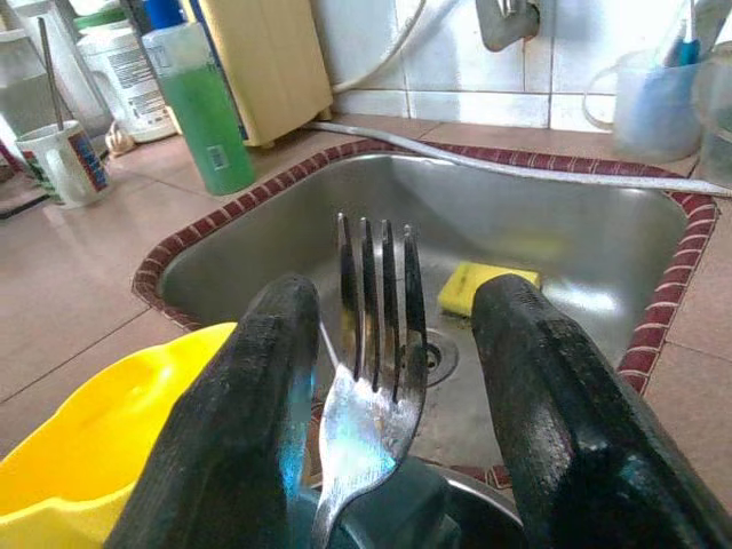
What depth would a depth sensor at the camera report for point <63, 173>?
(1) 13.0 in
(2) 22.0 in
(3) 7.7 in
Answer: 2
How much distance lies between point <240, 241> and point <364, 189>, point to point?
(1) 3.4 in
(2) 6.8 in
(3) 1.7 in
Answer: 2
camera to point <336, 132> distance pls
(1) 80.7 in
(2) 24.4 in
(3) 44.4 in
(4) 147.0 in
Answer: 2
